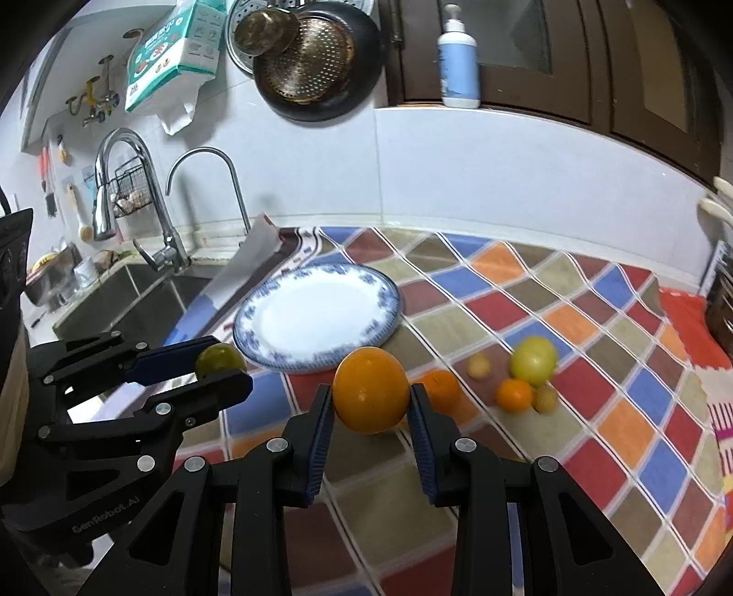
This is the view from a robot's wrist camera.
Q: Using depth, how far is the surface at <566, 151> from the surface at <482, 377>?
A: 36.2 centimetres
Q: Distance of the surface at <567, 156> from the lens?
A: 29.9 centimetres
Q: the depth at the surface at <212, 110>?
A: 39.7 centimetres
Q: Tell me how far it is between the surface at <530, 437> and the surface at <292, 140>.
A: 54.9 centimetres
